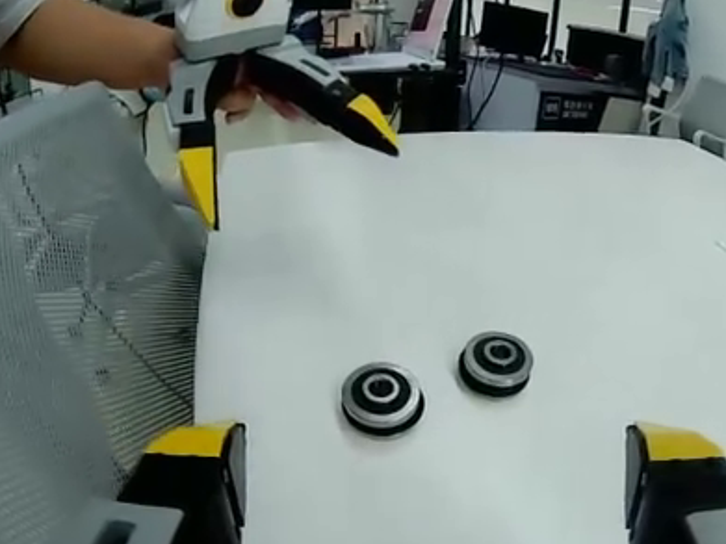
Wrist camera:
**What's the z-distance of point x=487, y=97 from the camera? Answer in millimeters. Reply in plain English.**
Looks like 2184mm.

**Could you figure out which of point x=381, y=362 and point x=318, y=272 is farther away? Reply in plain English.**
My answer is point x=318, y=272.

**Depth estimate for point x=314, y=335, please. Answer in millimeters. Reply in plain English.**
Approximately 263mm.

